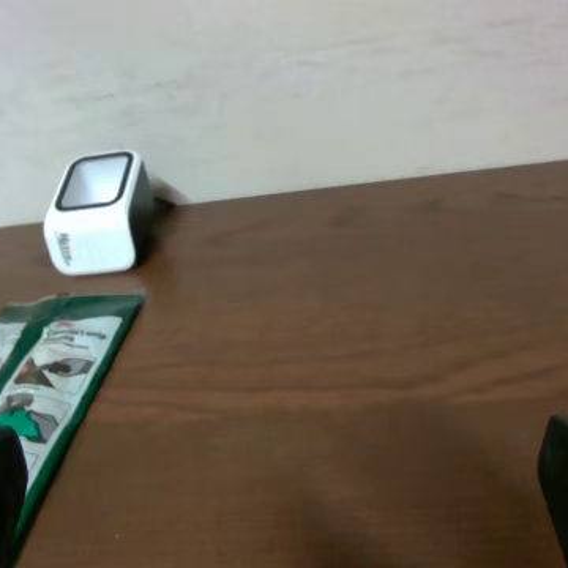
How far are the gripper fingertips from the packet at (22, 381)? Reply in plain English.
Answer: Roughly 12.6 in.
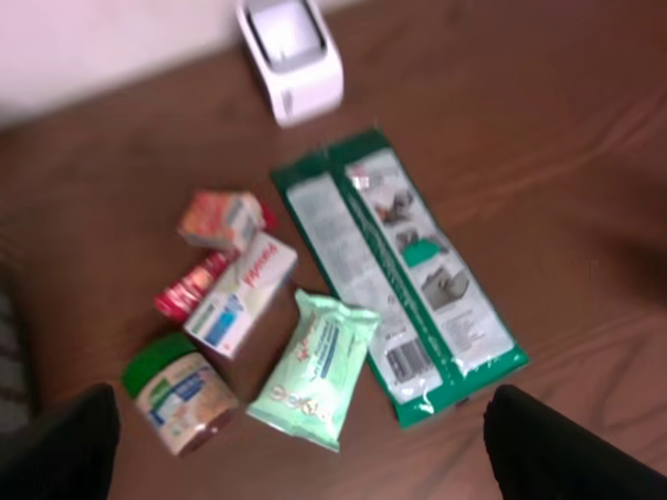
How far are the gripper fingertips from the Knorr seasoning jar? Reply in plain English.
Answer: Roughly 11.4 in.
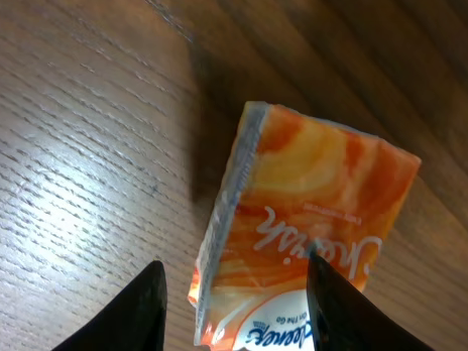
How far are the gripper fingertips from the packet at (317, 183)? Reply in plain English.
Answer: Roughly 1.6 in.
